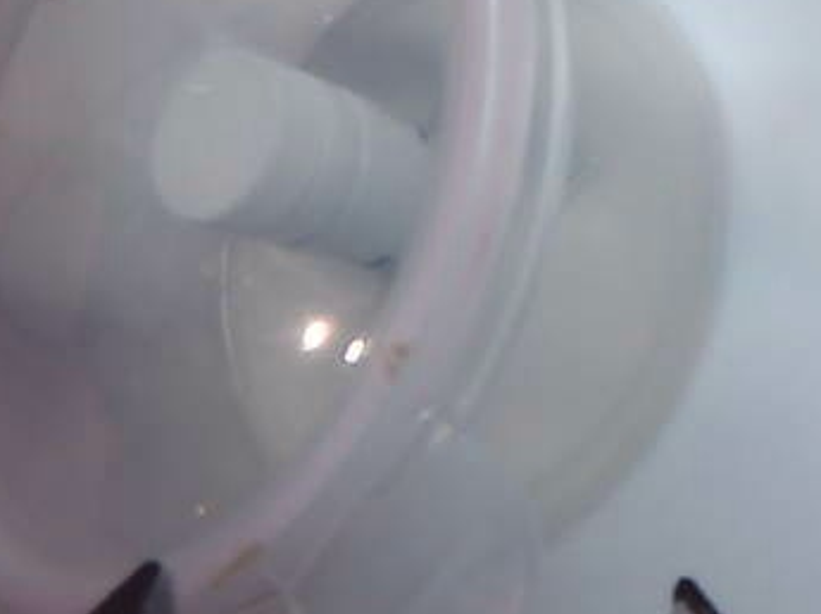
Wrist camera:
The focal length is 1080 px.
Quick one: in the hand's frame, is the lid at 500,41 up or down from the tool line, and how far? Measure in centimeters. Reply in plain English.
It's 2.2 centimetres up in the gripper's frame.
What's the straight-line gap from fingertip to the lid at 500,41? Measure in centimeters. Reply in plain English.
Approximately 6.7 centimetres.
